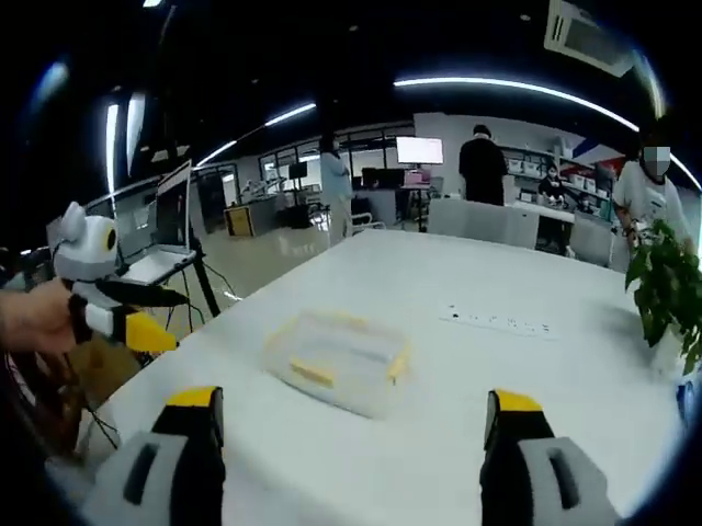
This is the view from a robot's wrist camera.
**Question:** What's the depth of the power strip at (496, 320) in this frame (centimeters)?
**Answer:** 40.4 cm

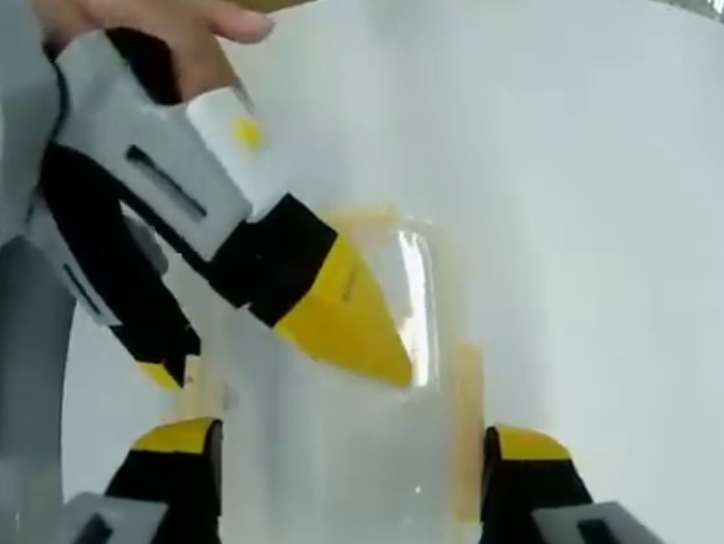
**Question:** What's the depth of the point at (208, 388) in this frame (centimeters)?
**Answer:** 21.0 cm

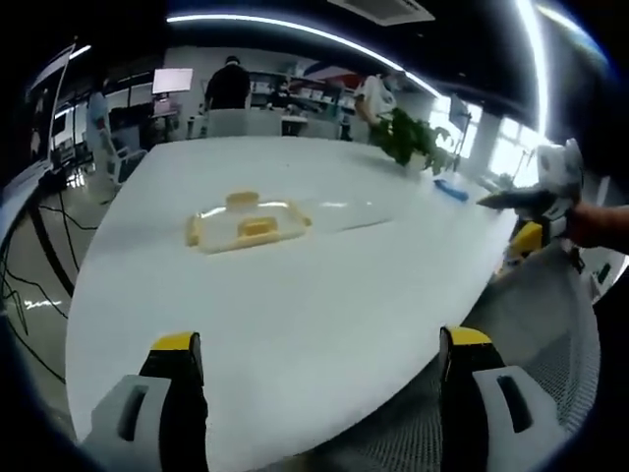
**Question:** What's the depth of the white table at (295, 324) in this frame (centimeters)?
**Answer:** 20.1 cm

